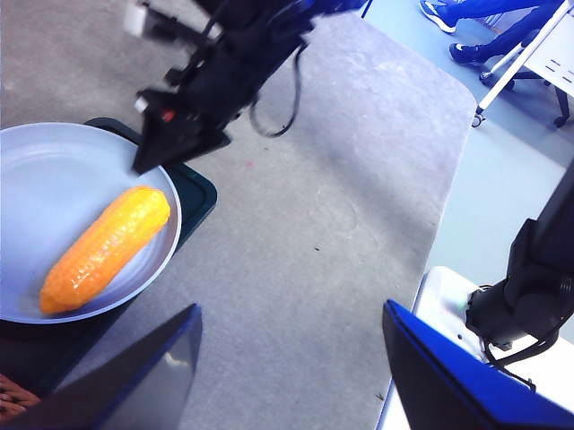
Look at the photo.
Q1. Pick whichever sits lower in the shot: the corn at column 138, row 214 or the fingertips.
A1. The fingertips.

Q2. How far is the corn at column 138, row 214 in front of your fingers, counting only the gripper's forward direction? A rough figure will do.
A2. 25 centimeters.

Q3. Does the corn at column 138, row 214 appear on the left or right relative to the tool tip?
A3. Left.

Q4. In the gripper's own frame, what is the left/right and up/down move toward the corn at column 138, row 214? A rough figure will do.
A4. Left by 14 centimeters, then down by 6 centimeters.

